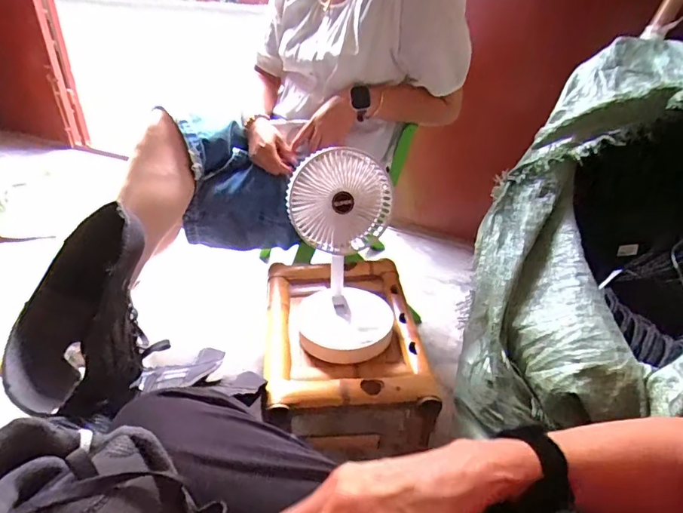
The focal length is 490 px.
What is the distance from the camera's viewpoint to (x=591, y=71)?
0.82 m

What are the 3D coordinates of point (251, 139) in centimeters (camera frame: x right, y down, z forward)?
(-18.6, -24.1, 101.5)

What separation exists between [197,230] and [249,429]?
2.326 feet

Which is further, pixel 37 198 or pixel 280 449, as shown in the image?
pixel 37 198

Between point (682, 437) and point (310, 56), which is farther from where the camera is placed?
point (310, 56)

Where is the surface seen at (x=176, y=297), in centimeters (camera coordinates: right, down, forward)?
(-50.0, 12.4, 148.3)

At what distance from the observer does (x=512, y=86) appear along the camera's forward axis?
1047 millimetres

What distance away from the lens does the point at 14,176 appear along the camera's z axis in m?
1.89

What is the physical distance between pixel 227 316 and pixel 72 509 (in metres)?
1.32

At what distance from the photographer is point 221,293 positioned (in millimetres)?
1529

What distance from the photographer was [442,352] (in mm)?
1205

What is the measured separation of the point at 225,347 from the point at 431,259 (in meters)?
0.71

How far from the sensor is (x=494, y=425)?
732 millimetres

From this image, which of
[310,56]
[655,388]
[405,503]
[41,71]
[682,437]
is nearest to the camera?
[405,503]

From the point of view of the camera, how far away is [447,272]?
147.6cm

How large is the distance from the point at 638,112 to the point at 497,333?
1.301ft

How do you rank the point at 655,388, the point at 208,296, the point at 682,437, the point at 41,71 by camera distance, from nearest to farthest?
the point at 682,437 → the point at 655,388 → the point at 208,296 → the point at 41,71

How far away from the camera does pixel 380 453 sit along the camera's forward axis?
79.4 cm

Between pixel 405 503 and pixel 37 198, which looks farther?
pixel 37 198

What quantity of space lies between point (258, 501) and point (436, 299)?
1054mm

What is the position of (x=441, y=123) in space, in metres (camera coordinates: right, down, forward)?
(0.227, -0.302, 1.113)

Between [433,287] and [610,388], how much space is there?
2.816 feet

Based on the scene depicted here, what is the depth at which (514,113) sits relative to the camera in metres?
1.18
